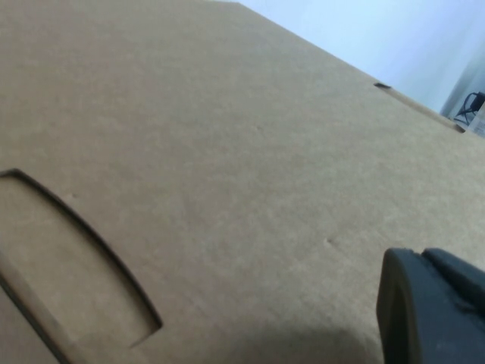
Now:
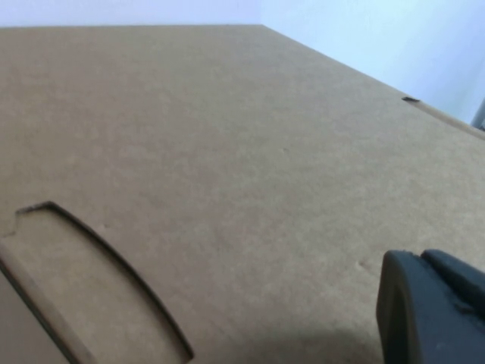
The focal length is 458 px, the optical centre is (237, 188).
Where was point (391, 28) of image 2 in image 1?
[356, 24]
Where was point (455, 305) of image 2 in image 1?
on the gripper
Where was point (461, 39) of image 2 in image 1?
[424, 37]
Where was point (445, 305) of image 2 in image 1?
on the gripper
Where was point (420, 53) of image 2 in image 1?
[384, 50]
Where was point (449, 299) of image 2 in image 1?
on the gripper
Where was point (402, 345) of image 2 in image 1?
on the gripper
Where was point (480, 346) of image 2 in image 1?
on the gripper
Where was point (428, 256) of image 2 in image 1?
on the gripper
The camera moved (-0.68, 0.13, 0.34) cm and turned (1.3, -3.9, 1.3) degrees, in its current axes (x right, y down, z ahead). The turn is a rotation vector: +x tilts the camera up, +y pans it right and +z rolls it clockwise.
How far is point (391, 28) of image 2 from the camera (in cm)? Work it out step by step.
Match in image 1: (356, 24)
Lens distortion: small
With the camera's turn undone = (356, 24) rotated by (-1.3, 3.9, -1.3) degrees = (385, 29)
Disparity in x = 385 - 391 = -6 px, too small to triangulate
Estimated depth ≈ 66.2 cm
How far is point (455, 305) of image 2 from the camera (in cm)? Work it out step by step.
Match in image 1: it moves with the camera, so can't triangulate
Estimated depth ≈ 8.5 cm
